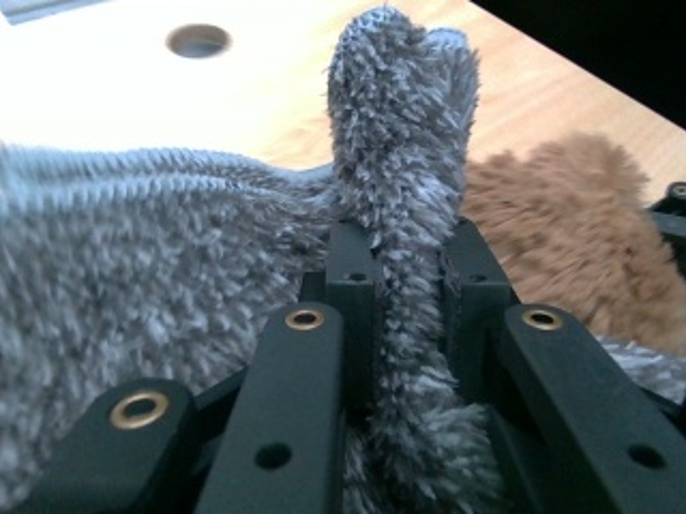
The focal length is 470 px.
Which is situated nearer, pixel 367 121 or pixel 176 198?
pixel 367 121

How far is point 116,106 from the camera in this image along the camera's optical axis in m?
0.323

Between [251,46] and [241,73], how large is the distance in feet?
0.124

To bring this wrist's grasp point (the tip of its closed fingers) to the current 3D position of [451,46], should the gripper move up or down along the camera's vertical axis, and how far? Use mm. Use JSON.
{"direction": "up", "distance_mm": 47}

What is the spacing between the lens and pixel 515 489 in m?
0.067

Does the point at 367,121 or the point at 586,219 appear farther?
the point at 586,219

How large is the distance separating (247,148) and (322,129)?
0.177ft

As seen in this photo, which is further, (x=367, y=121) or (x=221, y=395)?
(x=367, y=121)

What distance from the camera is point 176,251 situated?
5.11 inches

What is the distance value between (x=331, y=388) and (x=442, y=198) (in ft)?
0.186

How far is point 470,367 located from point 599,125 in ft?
1.122

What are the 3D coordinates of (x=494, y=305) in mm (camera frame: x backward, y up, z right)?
(-84, -9, 28)

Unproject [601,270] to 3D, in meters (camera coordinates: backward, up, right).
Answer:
(-0.150, -0.005, 0.086)

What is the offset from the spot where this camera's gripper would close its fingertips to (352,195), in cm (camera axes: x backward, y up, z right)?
(-0.3, 1.0, -0.8)

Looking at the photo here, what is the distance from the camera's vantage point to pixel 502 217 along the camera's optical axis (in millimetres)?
157

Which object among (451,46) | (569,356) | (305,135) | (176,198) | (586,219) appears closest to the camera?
(569,356)

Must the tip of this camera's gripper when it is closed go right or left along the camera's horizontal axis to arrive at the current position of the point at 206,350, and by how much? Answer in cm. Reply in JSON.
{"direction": "left", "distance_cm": 4.5}

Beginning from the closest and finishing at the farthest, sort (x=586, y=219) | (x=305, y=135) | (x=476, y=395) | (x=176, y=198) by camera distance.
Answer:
(x=476, y=395) → (x=176, y=198) → (x=586, y=219) → (x=305, y=135)

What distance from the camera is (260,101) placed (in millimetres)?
337

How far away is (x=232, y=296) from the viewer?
0.127 metres

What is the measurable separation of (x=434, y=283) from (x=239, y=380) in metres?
0.042

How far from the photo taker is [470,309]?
0.277ft

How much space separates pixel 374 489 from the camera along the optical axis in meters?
0.085

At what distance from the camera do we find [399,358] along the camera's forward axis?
0.090m

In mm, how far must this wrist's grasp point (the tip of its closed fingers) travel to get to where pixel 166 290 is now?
62

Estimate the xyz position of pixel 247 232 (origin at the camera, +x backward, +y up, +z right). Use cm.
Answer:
(-13.5, 0.7, -2.7)
